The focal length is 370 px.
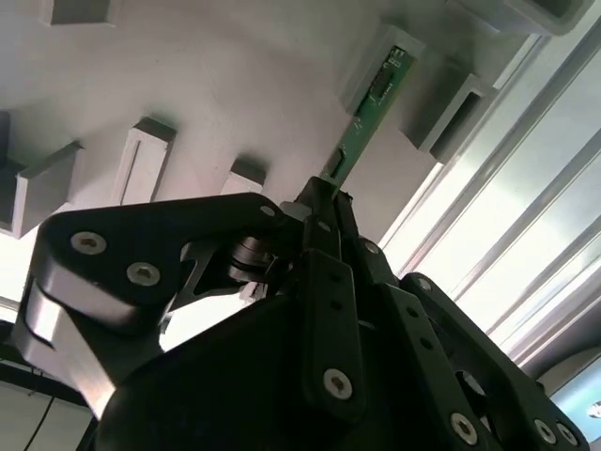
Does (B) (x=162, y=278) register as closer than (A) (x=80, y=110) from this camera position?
Yes

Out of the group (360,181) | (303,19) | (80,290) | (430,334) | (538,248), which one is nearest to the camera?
(80,290)

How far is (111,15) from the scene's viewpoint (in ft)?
0.496

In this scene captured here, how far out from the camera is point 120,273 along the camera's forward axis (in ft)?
0.233

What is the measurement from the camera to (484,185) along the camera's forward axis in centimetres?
19.8

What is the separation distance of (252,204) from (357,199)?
9.0cm

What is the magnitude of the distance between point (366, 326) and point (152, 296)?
2.10 inches

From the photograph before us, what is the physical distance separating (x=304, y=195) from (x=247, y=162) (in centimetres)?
4.6

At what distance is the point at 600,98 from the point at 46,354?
9.27 inches

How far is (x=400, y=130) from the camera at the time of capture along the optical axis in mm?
175

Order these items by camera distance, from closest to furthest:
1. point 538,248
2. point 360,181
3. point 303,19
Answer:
1. point 303,19
2. point 360,181
3. point 538,248

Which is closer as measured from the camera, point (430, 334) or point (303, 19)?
point (430, 334)

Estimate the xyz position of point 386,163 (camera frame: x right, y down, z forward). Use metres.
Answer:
(0.043, -0.029, 0.184)

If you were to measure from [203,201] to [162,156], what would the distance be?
8.1 centimetres

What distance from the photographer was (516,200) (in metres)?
0.202

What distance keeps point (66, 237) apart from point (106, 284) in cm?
1.4

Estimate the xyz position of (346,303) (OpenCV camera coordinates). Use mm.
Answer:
(11, 19, 87)

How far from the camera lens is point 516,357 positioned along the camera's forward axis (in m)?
0.266

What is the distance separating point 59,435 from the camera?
1.055 m

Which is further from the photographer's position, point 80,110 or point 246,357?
point 80,110

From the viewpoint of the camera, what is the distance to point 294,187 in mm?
191

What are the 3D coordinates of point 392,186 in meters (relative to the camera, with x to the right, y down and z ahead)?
(0.048, -0.018, 0.190)

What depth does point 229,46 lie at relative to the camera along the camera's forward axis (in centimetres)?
15.8
